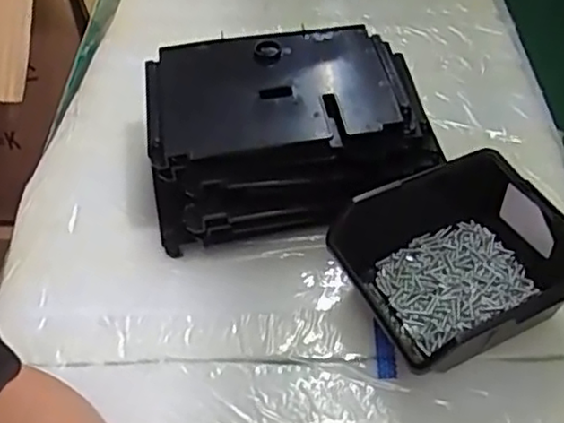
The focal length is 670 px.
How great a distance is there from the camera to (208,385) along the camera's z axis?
410 mm

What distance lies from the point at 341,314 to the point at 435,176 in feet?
0.370

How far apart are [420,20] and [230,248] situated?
35.1 cm

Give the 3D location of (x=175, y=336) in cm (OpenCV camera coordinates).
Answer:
(-6.8, 8.0, 43.5)

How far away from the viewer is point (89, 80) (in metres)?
0.624

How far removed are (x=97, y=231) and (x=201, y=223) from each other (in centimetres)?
9.6

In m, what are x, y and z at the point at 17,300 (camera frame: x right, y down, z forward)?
(-0.177, 0.060, 0.463)

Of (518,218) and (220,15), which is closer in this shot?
(518,218)

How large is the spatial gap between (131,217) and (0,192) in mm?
416

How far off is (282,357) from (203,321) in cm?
5.9

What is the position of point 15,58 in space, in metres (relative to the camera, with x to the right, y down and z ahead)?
(-0.226, -0.131, 0.591)

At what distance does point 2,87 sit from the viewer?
0.580 metres

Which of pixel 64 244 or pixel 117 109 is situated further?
pixel 117 109

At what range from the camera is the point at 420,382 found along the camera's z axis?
1.325 feet

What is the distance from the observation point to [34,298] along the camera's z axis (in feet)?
1.523

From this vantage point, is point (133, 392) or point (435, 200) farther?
point (435, 200)

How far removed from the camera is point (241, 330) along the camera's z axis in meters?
0.437

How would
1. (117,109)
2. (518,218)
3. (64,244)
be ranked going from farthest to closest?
(117,109)
(64,244)
(518,218)

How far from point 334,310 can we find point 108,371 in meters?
0.147

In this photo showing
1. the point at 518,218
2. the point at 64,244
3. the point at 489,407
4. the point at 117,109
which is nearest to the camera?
the point at 489,407

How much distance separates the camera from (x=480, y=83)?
1.972 ft

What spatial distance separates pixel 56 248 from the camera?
49.0 cm

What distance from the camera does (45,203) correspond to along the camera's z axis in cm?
51.8
